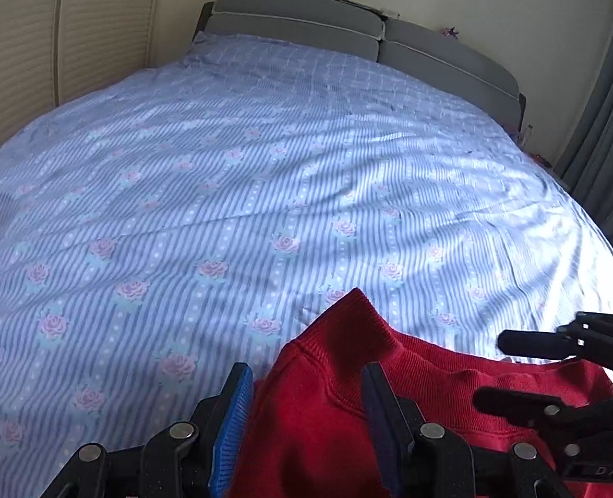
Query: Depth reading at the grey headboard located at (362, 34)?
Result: Depth: 136.5cm.
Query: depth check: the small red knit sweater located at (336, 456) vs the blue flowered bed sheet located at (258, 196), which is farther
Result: The blue flowered bed sheet lies farther out.
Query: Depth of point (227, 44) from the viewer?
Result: It's about 115.2cm away.
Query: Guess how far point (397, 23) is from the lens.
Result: About 138.8cm from the camera.
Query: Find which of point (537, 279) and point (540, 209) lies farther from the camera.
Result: Point (540, 209) is more distant.
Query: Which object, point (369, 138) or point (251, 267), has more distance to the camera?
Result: Farther: point (369, 138)
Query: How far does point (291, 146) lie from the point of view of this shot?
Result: Its depth is about 45.4cm.
